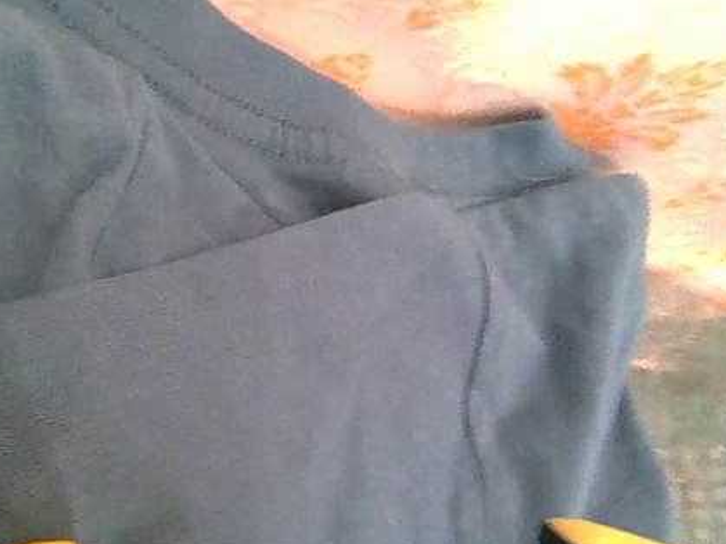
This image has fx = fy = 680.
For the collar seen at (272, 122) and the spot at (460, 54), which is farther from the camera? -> spot at (460, 54)
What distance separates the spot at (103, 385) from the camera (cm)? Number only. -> 10.2
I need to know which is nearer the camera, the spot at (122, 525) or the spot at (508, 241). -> spot at (122, 525)
